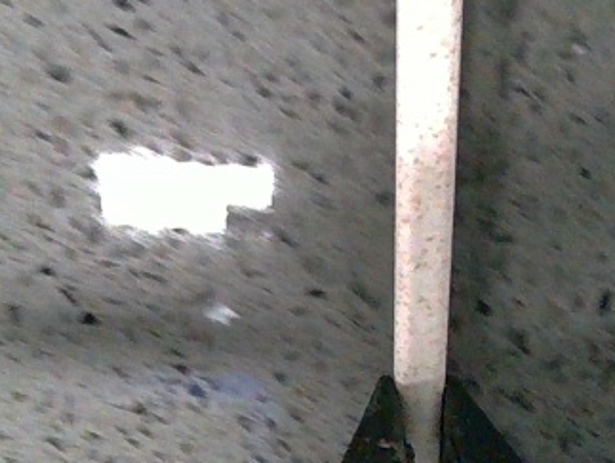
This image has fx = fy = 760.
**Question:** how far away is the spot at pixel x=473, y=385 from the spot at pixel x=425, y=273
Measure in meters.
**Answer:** 0.020 metres

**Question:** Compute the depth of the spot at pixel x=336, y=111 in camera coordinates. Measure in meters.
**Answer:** 0.093 metres

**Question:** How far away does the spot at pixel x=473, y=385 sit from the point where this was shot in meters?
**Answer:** 0.103 metres

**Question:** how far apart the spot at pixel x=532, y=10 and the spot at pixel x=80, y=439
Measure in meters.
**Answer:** 0.086 metres

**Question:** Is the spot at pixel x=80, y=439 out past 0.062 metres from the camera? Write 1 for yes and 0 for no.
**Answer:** 1

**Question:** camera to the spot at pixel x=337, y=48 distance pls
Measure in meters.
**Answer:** 0.090 metres

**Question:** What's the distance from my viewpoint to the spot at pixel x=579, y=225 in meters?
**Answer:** 0.094 metres

